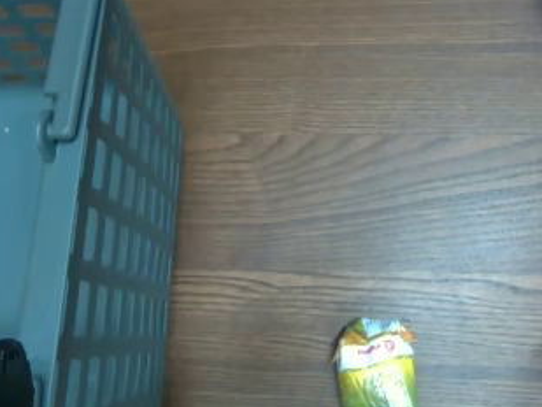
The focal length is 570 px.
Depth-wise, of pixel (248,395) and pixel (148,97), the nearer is pixel (148,97).
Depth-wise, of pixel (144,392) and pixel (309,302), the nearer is pixel (144,392).
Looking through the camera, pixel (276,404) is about 46.5 centimeters away.
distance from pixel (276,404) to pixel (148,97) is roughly 25.9 centimeters
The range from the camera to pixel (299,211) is 49.8 centimeters.
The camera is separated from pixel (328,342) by 46.9 centimeters.
